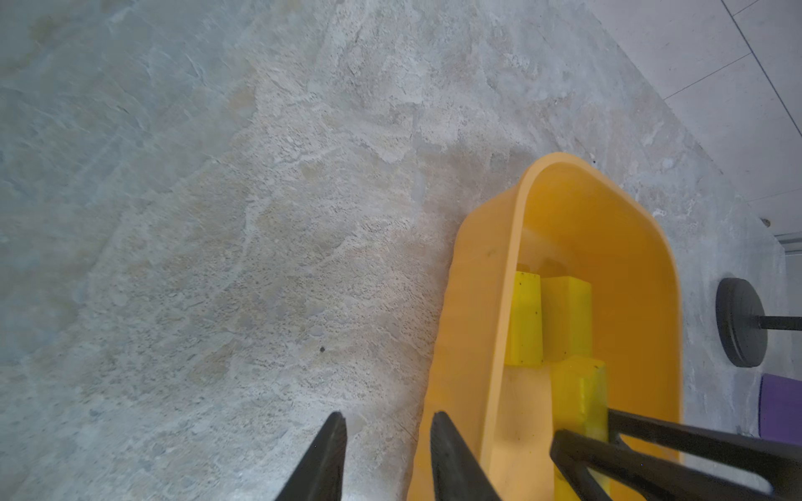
Sliding the camera sideways to centre the matte yellow block @ [524, 335], which way should it move, right or left?
right
Going by the picture, should the matte yellow block @ [524, 335] be shifted left or right to make it less off-centre?
left
